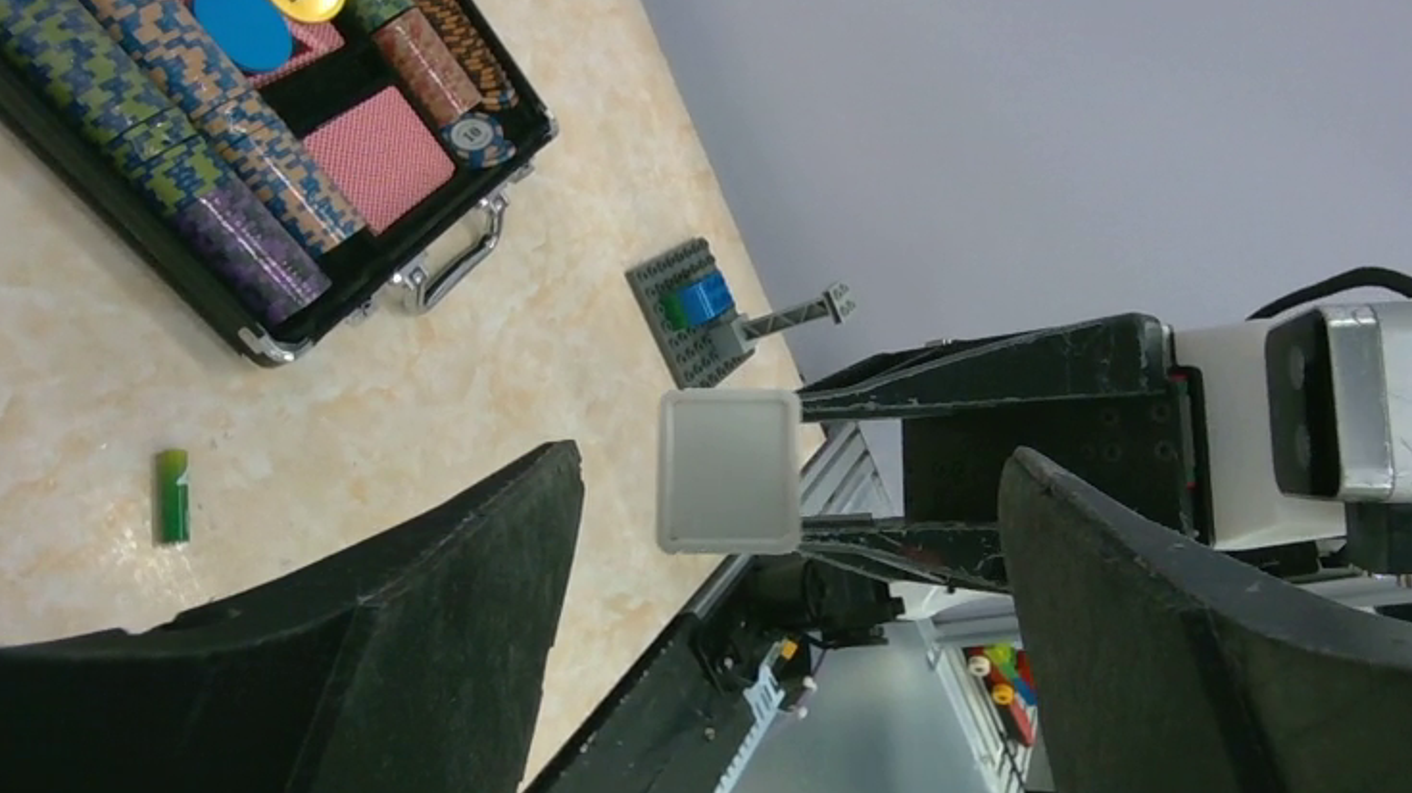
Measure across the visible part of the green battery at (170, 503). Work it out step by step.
Physical size: about 4.3 cm
Edge pixels: (170, 450), (170, 544)
Size in pixels = 544 - 450 = 94 px
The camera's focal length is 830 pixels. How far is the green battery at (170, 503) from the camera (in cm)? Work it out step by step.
Depth = focal length * physical size / size in pixels = 830 * 4.3 / 94 = 38.0 cm
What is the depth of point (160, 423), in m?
0.389
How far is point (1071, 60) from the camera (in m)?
0.774
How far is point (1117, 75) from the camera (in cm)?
76.3
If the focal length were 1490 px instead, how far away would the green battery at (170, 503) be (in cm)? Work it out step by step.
Depth = focal length * physical size / size in pixels = 1490 * 4.3 / 94 = 68.2 cm
